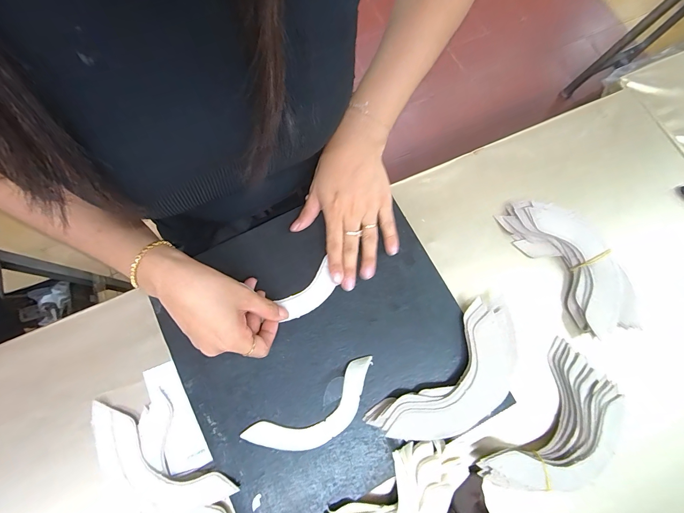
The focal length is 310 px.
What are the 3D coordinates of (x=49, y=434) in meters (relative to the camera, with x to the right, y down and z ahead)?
(-0.316, 0.192, 0.337)

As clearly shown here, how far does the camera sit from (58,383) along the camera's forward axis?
351 mm

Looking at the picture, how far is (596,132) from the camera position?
1.437 feet

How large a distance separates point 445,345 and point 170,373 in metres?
0.309

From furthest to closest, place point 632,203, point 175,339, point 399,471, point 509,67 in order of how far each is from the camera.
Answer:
point 509,67 > point 632,203 > point 175,339 > point 399,471

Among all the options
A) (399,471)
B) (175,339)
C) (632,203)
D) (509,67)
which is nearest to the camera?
(399,471)

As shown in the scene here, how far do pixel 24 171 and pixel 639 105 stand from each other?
0.690 m

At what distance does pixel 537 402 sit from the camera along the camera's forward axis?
34.7cm

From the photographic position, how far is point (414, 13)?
0.986ft

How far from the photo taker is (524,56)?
1392 millimetres

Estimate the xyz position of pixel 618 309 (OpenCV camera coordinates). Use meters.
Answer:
(0.315, 0.061, 0.356)

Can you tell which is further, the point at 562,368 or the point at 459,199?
the point at 459,199

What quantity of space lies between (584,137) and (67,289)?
1.207m

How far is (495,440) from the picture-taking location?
0.338 m

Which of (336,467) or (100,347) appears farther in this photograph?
(100,347)

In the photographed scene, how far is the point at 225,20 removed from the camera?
162 mm

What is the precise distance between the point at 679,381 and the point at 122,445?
0.641 m

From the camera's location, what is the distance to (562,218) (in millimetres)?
369

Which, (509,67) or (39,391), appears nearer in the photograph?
(39,391)

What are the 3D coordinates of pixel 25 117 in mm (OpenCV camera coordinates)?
(-161, -71, 159)

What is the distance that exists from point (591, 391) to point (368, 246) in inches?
11.15

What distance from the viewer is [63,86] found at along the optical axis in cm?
15.8

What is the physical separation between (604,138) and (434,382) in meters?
0.412
